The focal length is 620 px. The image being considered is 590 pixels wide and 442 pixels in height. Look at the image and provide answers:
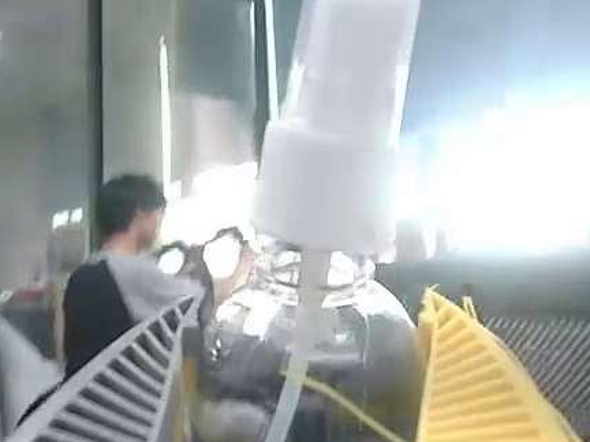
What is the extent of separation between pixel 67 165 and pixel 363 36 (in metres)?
2.709

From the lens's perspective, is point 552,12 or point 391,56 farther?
point 552,12

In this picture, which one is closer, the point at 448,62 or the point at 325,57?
the point at 325,57

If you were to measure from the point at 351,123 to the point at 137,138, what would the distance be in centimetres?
278.7

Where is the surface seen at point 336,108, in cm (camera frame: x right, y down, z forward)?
(0.7, -1.9, 10.2)

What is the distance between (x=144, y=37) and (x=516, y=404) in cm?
303.0

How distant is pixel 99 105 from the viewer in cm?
275.0

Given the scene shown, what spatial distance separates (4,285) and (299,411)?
257.3cm

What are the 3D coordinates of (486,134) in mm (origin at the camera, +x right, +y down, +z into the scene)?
(674, -305, 2174)

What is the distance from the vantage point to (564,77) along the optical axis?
76.72 inches

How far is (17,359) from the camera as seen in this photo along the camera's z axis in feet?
5.008

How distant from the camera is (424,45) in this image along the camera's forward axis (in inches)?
93.80

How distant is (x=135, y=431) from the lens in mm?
91

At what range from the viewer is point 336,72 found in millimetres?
101

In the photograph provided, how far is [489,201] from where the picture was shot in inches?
85.16

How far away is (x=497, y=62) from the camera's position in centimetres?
213.5

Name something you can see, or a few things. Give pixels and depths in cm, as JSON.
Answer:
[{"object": "bottle", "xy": [312, 381], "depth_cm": 10.5}]

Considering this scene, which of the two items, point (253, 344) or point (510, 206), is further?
point (510, 206)
